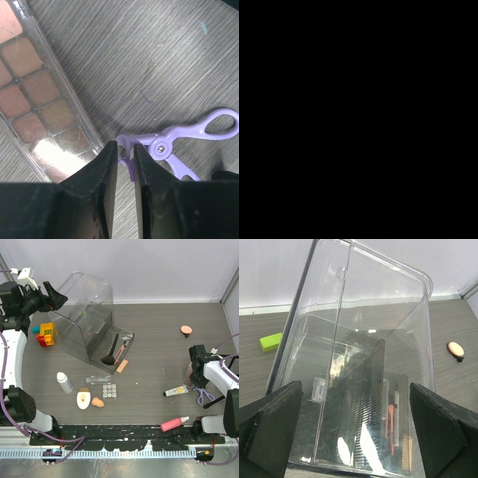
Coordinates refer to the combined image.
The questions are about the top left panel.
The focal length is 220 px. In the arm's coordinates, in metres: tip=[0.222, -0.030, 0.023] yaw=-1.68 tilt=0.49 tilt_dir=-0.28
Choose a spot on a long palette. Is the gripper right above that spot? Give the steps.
Long palette: pixel (20, 84)
Going straight down, the gripper lands at: (123, 143)
Gap right in the image: about -0.066 m
Gap up in the image: about 0.043 m
Image right, in the arm's axes = (cos(yaw), sin(yaw)) = (cos(-1.68), sin(-1.68)) = (-0.109, -0.994)
Image up, in the arm's axes = (-sin(yaw), cos(yaw)) = (0.994, -0.109)
Move = gap right * image right + gap up * image up = -0.066 * (-0.109, -0.994) + 0.043 * (0.994, -0.109) = (0.050, 0.061) m
Target = tip + move = (0.222, -0.030) + (0.050, 0.061) = (0.272, 0.031) m
Distance to move = sqrt(0.050^2 + 0.061^2) = 0.079 m
Lined up (within 0.02 m)? 0.079 >= 0.02, so no
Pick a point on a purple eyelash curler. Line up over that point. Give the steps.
Purple eyelash curler: pixel (178, 131)
Going straight down, the gripper lands at: (123, 143)
Gap right in the image: about 0.041 m
Gap up in the image: about 0.005 m
Image right, in the arm's axes = (cos(yaw), sin(yaw)) = (cos(-1.68), sin(-1.68)) = (-0.109, -0.994)
Image up, in the arm's axes = (-sin(yaw), cos(yaw)) = (0.994, -0.109)
Move = gap right * image right + gap up * image up = 0.041 * (-0.109, -0.994) + 0.005 * (0.994, -0.109) = (0.001, -0.041) m
Target = tip + move = (0.222, -0.030) + (0.001, -0.041) = (0.223, -0.071) m
Distance to move = sqrt(0.001^2 + (-0.041)^2) = 0.041 m
Lined up before moving (within 0.02 m)? 0.041 >= 0.02, so no
